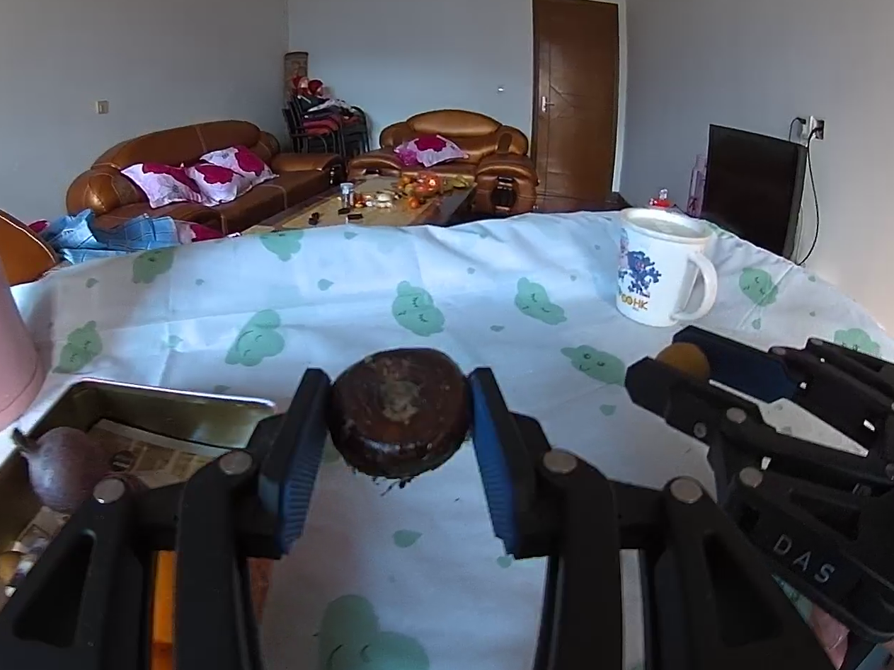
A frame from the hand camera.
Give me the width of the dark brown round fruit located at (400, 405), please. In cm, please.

3.6 centimeters

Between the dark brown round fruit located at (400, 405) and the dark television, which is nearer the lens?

the dark brown round fruit

